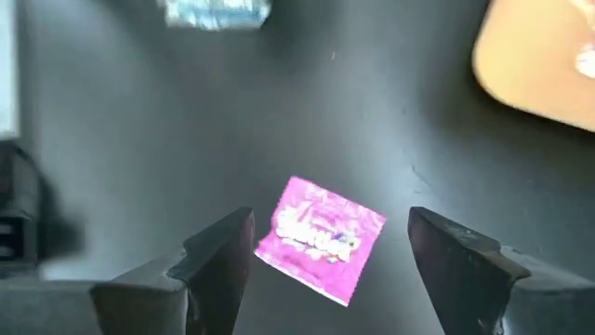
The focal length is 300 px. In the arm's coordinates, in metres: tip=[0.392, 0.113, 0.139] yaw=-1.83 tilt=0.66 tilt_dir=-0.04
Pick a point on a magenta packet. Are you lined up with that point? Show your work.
Magenta packet: at (320, 236)
Spot straight below the gripper: (344, 241)
Gap right in the picture ≈ -0.018 m
Gap up in the picture ≈ 0.003 m
Picture right, in the arm's axes = (cos(yaw), sin(yaw)) = (cos(-1.83), sin(-1.83)) = (-0.256, -0.967)
Picture up, in the arm's axes = (-sin(yaw), cos(yaw)) = (0.967, -0.256)
Move = gap right · picture right + gap up · picture up = -0.018 · (-0.256, -0.967) + 0.003 · (0.967, -0.256) = (0.008, 0.017) m
New position = tip + move = (0.392, 0.113) + (0.008, 0.017) = (0.400, 0.130) m
Distance to move = √(0.008² + 0.017²) = 0.019 m
Lined up (within 0.02 m)? 0.019 < 0.02, so yes
